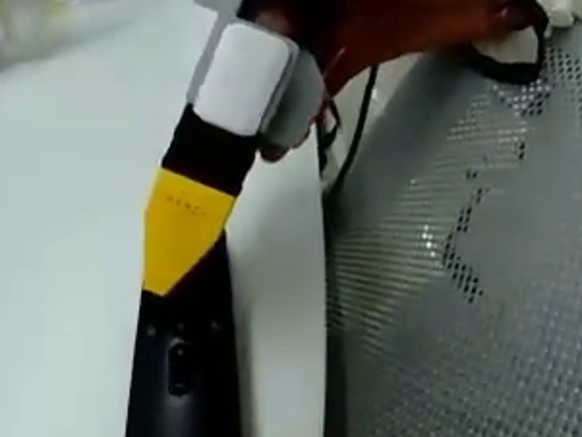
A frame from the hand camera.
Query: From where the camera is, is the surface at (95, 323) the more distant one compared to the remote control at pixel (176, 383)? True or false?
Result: true
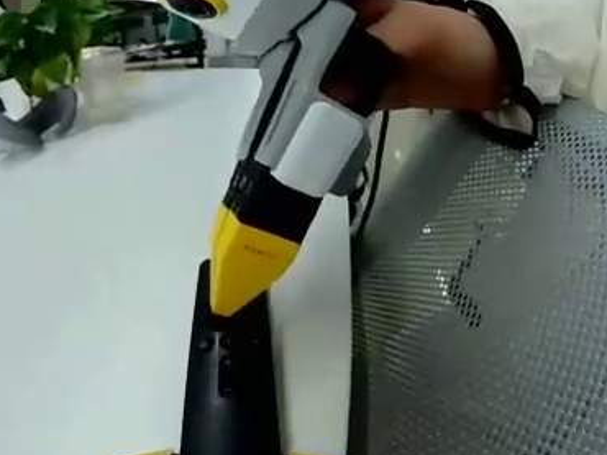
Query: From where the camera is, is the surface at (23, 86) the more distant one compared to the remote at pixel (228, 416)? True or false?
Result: true
